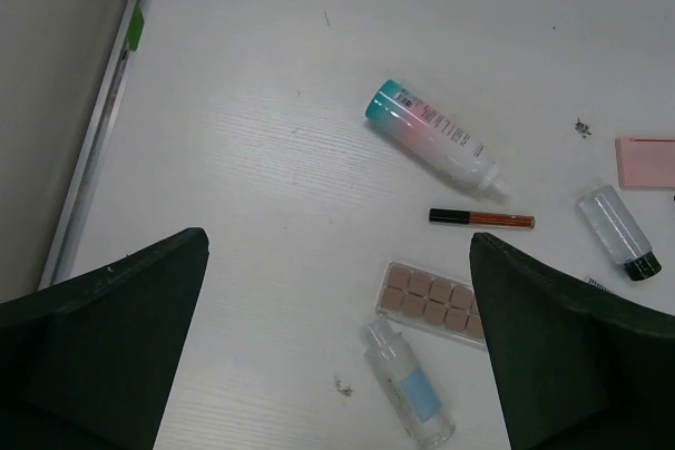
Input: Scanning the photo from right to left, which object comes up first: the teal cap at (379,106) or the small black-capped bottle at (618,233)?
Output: The small black-capped bottle
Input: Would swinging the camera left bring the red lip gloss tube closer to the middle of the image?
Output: No
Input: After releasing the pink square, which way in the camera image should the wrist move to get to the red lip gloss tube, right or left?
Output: Left
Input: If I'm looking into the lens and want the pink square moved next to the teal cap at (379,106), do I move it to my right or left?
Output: Right
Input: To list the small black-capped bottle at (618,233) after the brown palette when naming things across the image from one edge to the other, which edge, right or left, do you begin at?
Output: Left
